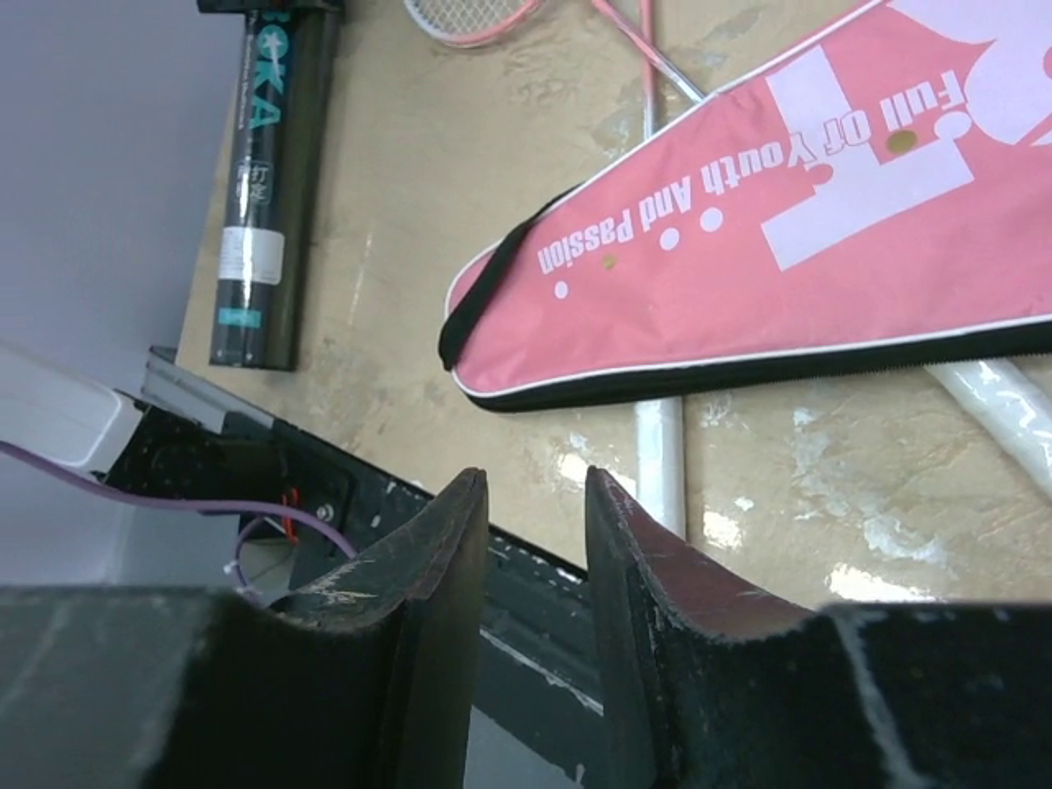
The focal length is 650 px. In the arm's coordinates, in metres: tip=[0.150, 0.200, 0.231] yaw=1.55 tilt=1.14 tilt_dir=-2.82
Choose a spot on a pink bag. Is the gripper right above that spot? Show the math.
Pink bag: pixel (845, 214)
Going straight down, the gripper lands at: (795, 492)
Gap right in the image ≈ 0.040 m
Gap up in the image ≈ 0.121 m
Image right, in the arm's axes = (cos(yaw), sin(yaw)) = (cos(1.55), sin(1.55)) = (0.021, 1.000)
Image up, in the arm's axes = (-sin(yaw), cos(yaw)) = (-1.000, 0.021)
Move = gap right × image right + gap up × image up = 0.040 × (0.021, 1.000) + 0.121 × (-1.000, 0.021) = (-0.120, 0.043) m
Target = tip + move = (0.150, 0.200) + (-0.120, 0.043) = (0.030, 0.243) m
Distance to move = √((-0.120)² + 0.043²) = 0.127 m
Lined up (within 0.02 m)? 0.127 ≥ 0.02, so no
